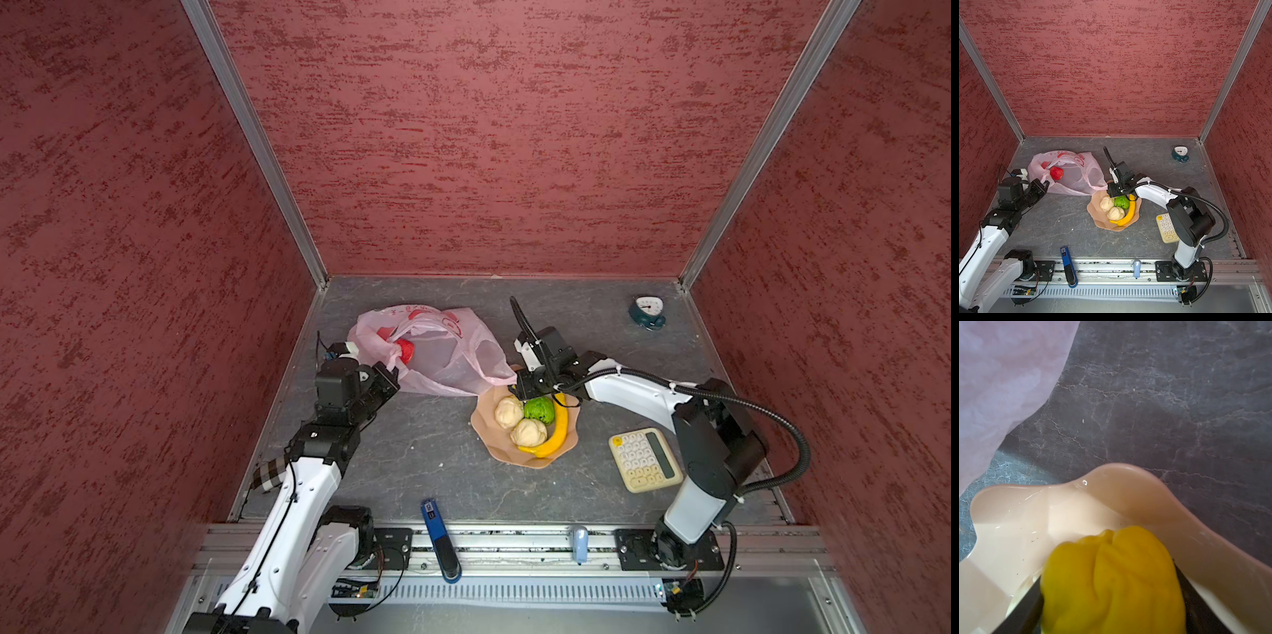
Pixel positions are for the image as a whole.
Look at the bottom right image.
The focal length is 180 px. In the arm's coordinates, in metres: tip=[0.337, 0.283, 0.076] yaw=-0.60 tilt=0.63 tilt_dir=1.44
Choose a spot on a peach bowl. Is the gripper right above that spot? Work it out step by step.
Peach bowl: at (1012, 516)
Going straight down, the gripper lands at: (1106, 573)
Gap right in the image ≈ -0.073 m
Gap up in the image ≈ 0.024 m
Image right, in the arm's axes = (cos(yaw), sin(yaw)) = (cos(-0.60), sin(-0.60)) = (0.825, -0.565)
Image up, in the arm's axes = (-sin(yaw), cos(yaw)) = (0.565, 0.825)
Move = gap right × image right + gap up × image up = -0.073 × (0.825, -0.565) + 0.024 × (0.565, 0.825) = (-0.047, 0.061) m
Target = tip + move = (0.337, 0.283) + (-0.047, 0.061) = (0.290, 0.344) m
Distance to move = √((-0.047)² + 0.061²) = 0.077 m
Lined up (within 0.02 m)? 0.077 ≥ 0.02, so no
